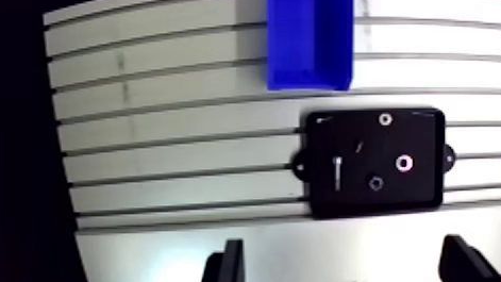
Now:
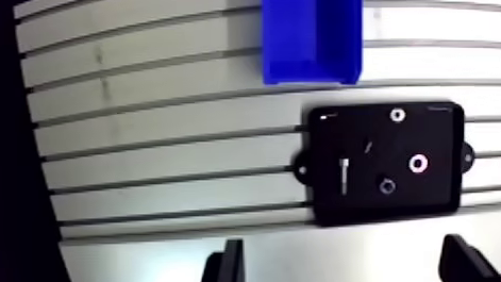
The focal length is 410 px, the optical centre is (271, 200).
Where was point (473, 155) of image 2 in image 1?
[454, 157]
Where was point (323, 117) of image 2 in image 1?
[319, 120]
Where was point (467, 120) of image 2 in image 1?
[448, 125]
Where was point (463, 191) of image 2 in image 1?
[445, 189]
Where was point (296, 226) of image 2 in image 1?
[294, 219]
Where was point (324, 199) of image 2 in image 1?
[320, 194]
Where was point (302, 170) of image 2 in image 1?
[300, 168]
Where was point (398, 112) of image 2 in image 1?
[386, 116]
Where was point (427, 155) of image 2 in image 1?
[412, 156]
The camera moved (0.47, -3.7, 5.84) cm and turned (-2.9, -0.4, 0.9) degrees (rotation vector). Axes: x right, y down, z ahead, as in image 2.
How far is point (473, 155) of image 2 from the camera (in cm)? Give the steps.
Same point in image 1: (454, 157)
Lens distortion: too large to triangulate
Depth ~ 49.3 cm
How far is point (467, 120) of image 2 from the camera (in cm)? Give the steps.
Same point in image 1: (448, 125)
Lens distortion: too large to triangulate
Depth ~ 48.8 cm
